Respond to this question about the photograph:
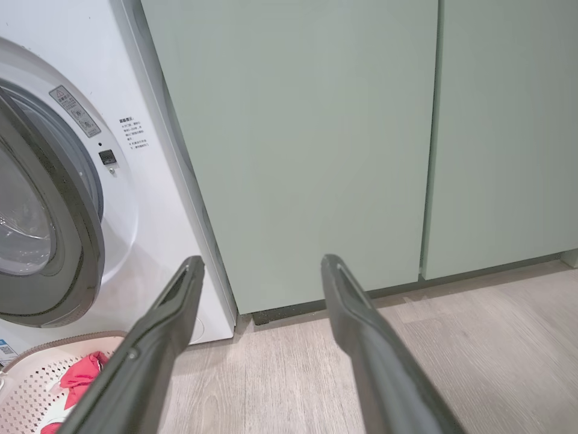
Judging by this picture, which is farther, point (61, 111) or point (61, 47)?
point (61, 111)

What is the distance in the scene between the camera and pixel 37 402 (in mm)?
569

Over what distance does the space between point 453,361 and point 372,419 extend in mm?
686

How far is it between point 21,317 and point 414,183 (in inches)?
32.85

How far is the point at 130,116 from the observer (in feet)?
1.496

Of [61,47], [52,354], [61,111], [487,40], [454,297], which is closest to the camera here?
[61,47]

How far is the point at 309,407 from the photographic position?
1.833ft

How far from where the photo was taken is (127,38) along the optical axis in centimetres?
42.1

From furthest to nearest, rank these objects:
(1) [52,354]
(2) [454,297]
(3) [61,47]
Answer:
(2) [454,297] → (1) [52,354] → (3) [61,47]

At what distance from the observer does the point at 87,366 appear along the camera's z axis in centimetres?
58.0

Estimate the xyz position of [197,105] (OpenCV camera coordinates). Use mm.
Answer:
(-147, -180, 479)

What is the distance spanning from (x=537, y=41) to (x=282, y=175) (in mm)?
467

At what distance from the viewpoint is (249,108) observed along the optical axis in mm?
494

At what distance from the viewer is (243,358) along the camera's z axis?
2.236 feet

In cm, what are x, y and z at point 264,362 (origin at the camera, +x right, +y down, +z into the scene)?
(-5.8, 34.4, 66.8)

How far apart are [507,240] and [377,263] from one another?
297 millimetres

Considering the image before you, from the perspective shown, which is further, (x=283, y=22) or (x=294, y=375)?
(x=294, y=375)

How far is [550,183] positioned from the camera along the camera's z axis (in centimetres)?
64.3

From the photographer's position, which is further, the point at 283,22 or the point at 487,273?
the point at 487,273

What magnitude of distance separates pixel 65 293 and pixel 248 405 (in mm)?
429

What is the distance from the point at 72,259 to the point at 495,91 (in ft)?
2.601

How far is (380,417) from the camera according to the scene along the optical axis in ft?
0.189

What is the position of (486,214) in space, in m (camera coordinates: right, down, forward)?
(0.415, -0.004, 0.654)
